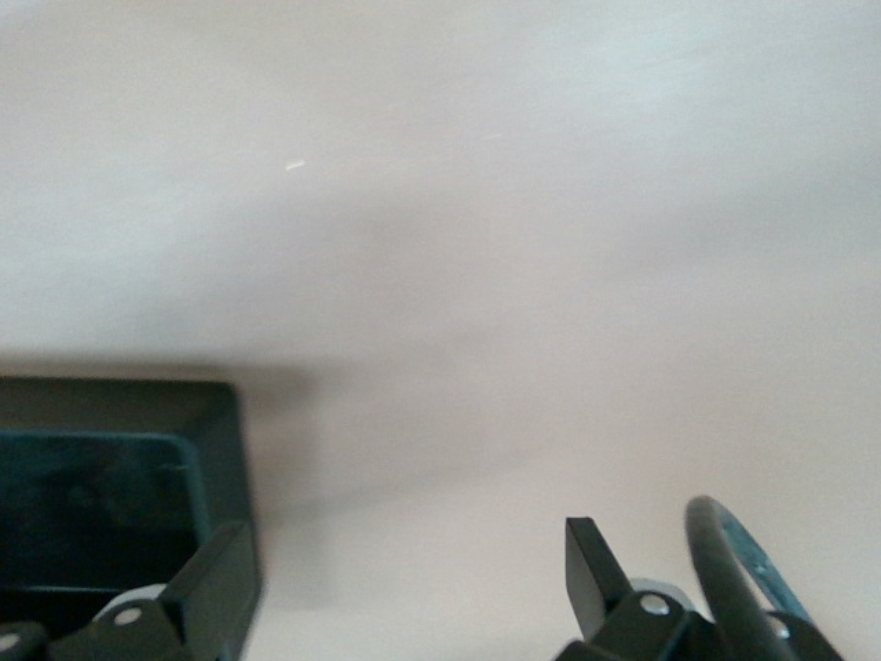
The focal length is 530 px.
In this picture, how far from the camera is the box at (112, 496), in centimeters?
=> 43
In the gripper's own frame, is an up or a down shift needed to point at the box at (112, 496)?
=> down
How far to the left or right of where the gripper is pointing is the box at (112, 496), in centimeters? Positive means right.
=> -26
